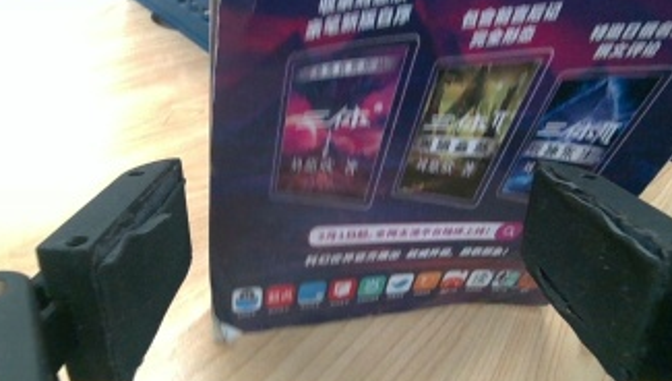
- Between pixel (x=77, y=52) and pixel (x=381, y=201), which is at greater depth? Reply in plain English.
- Pixel (x=77, y=52), by depth.
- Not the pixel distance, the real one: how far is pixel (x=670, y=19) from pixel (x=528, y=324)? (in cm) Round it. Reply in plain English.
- It's about 16 centimetres.
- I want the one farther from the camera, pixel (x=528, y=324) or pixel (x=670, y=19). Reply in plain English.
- It's pixel (x=528, y=324).
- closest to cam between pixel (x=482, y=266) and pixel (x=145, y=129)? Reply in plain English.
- Looks like pixel (x=482, y=266).
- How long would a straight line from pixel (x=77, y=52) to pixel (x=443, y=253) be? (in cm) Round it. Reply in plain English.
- Approximately 31 centimetres.
